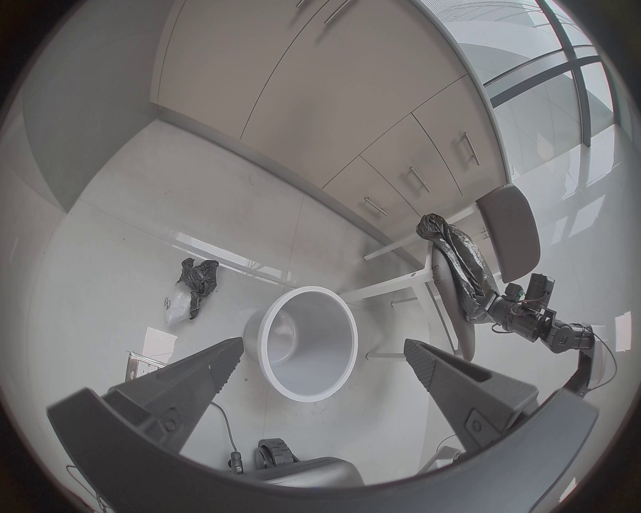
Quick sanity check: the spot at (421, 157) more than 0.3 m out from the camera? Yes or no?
Yes.

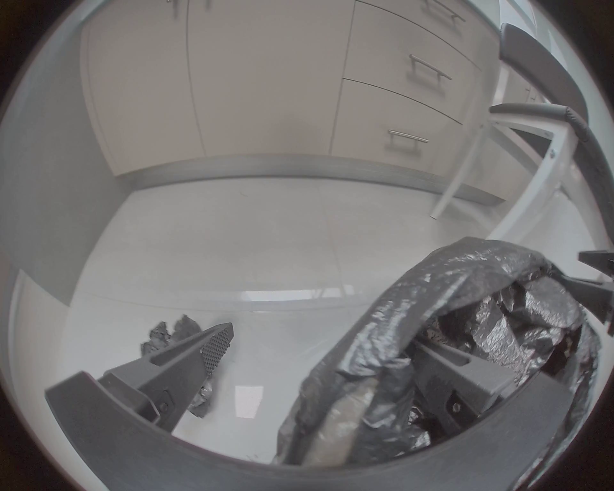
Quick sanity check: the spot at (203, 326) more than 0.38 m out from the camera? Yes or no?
No.

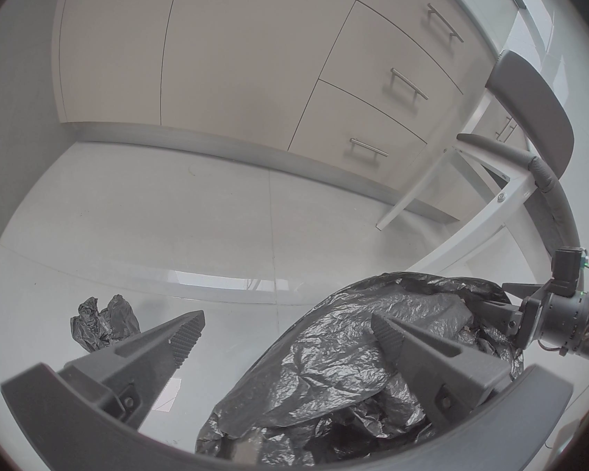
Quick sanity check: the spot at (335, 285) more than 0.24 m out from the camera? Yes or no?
Yes.

